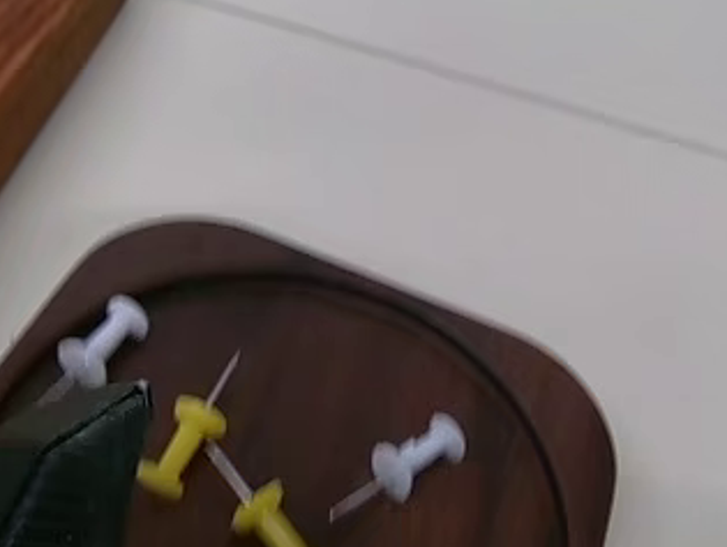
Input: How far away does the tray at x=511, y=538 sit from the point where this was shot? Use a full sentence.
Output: Along the camera's viewing axis, the tray at x=511, y=538 is 140 millimeters out.
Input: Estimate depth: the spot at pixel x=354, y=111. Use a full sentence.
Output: In this image, the depth of the spot at pixel x=354, y=111 is roughly 208 millimeters.
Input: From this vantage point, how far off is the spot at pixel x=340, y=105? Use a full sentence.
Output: From the lens, the spot at pixel x=340, y=105 is about 208 millimeters away.
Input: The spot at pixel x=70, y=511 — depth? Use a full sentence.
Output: The spot at pixel x=70, y=511 appears at a camera distance of 76 millimeters.
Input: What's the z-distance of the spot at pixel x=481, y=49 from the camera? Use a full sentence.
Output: The camera is separated from the spot at pixel x=481, y=49 by 231 millimeters.
